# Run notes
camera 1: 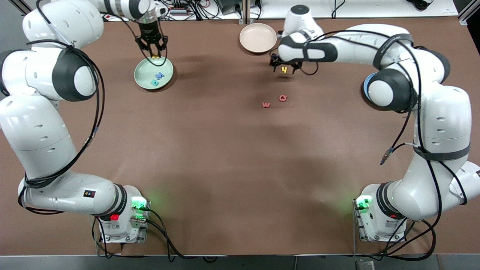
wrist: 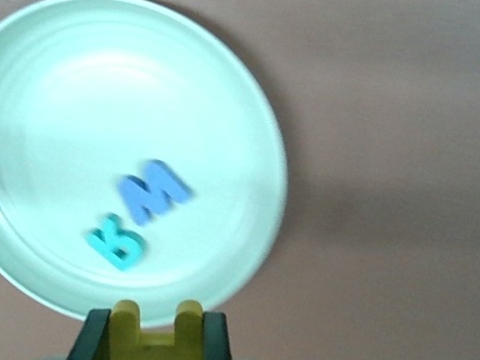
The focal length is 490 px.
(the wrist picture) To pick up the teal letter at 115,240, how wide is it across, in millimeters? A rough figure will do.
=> Somewhere near 33 millimetres.
